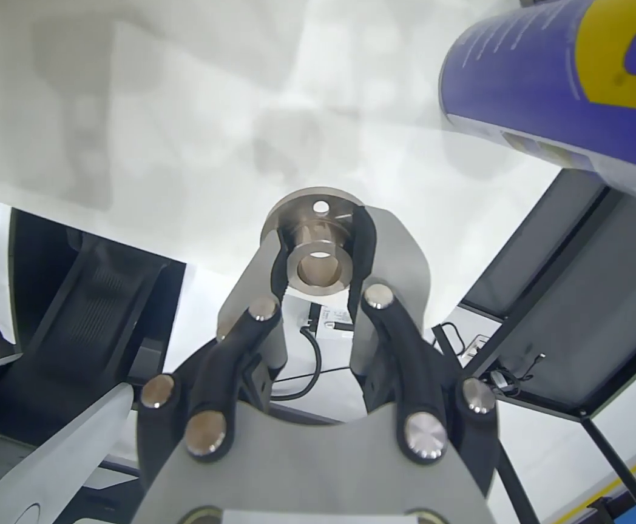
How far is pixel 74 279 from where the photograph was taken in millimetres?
575

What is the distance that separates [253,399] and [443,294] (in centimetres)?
20.5

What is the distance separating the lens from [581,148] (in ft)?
0.25

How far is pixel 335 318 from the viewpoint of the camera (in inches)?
37.60

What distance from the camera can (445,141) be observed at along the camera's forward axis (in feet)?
0.58

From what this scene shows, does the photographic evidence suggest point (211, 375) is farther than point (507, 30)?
No

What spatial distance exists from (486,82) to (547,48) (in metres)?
0.03

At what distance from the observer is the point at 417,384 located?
6.9 centimetres

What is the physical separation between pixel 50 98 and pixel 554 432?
6.734 feet

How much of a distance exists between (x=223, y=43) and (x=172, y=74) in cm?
3.6

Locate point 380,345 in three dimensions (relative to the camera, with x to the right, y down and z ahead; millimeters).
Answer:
(17, 24, 84)

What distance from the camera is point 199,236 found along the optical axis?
0.715 ft

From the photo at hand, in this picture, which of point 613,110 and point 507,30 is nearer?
point 613,110

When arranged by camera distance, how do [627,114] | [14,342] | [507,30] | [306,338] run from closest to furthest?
[627,114]
[507,30]
[14,342]
[306,338]

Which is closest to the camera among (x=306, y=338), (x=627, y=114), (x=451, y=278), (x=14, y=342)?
(x=627, y=114)

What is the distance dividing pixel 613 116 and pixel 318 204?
0.310 feet

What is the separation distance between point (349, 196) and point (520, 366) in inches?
25.09

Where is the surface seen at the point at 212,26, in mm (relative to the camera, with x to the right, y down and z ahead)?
(-60, -131, 147)

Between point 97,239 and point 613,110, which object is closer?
point 613,110

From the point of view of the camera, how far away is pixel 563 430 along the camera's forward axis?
1.39m

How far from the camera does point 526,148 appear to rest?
0.11 meters

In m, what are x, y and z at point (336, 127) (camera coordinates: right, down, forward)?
(0.010, -0.085, 0.176)

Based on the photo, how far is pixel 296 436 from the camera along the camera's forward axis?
63mm
